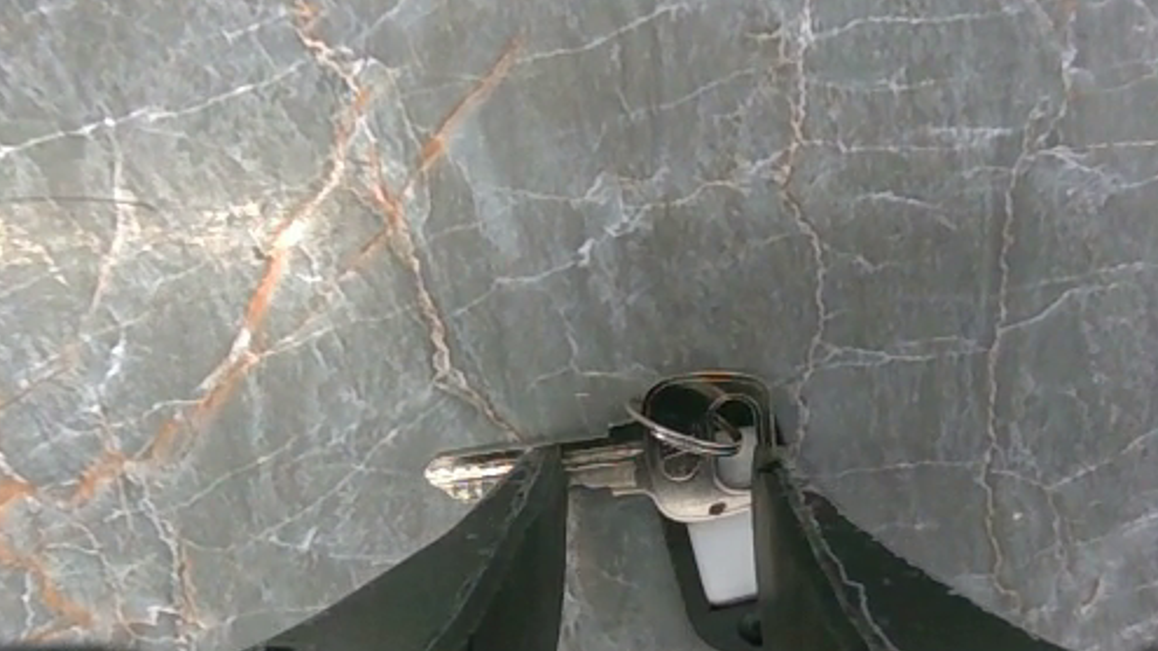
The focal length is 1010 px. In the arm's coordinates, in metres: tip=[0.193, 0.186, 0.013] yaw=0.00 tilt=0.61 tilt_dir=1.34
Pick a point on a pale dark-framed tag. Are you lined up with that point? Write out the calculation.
Pale dark-framed tag: pixel (726, 565)
Where the gripper would land, going straight down: (654, 455)
Error right in the image ≈ 0.012 m
Error up in the image ≈ -0.021 m
Image right, in the arm's axes = (cos(yaw), sin(yaw)) = (cos(0.00), sin(0.00)) = (1.000, 0.000)
Image up, in the arm's axes = (-sin(yaw), cos(yaw)) = (0.000, 1.000)
Move = error right * image right + error up * image up = 0.012 * (1.000, 0.000) + (-0.021) * (0.000, 1.000) = (0.012, -0.021) m
Goal = tip + move = (0.193, 0.186) + (0.012, -0.021) = (0.205, 0.165) m
Distance to move = sqrt(0.012^2 + (-0.021)^2) = 0.024 m
Lined up (within 0.02 m)? 0.024 >= 0.02, so no
